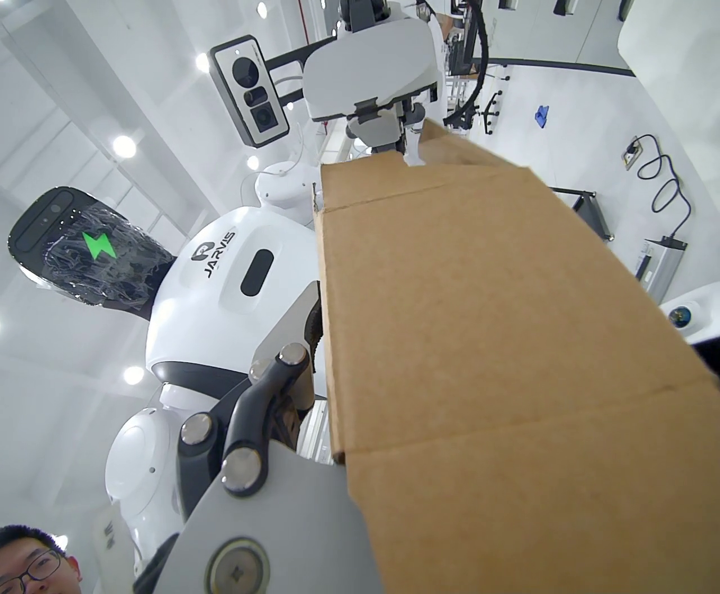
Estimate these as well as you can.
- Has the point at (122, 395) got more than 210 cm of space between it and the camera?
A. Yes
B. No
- A
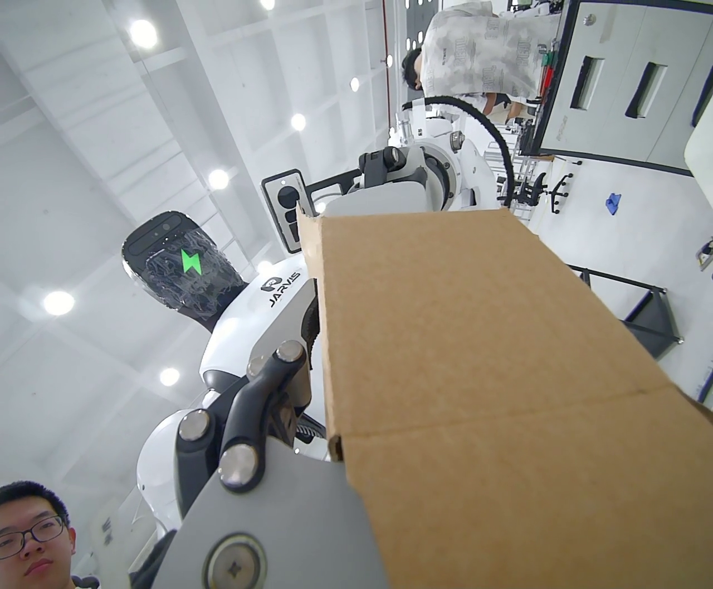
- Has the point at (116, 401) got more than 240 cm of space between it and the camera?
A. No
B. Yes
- B
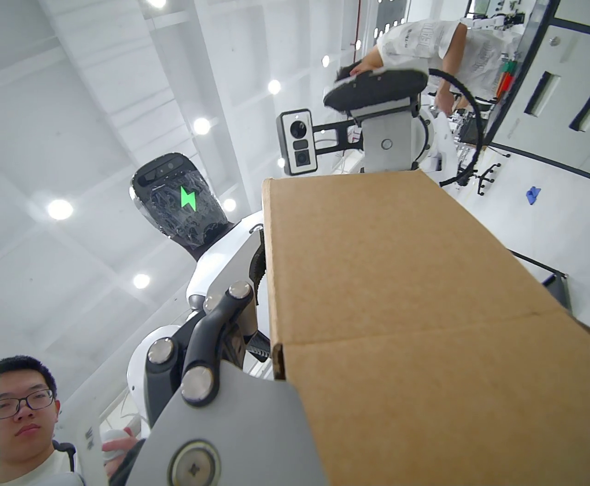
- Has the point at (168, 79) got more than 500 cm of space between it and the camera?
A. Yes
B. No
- B
